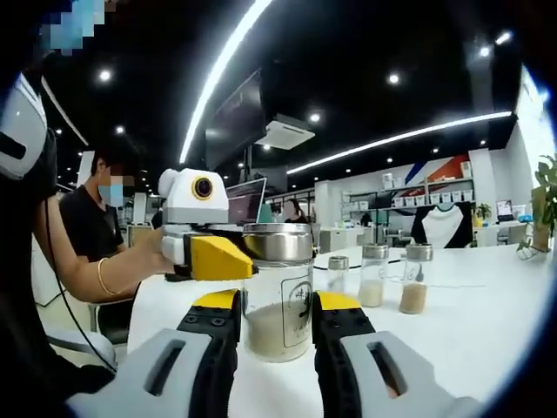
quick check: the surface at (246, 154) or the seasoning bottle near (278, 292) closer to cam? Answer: The seasoning bottle near (278, 292) is closer.
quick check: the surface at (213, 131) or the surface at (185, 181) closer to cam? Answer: The surface at (185, 181) is closer.
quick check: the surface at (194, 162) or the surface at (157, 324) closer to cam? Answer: The surface at (157, 324) is closer.
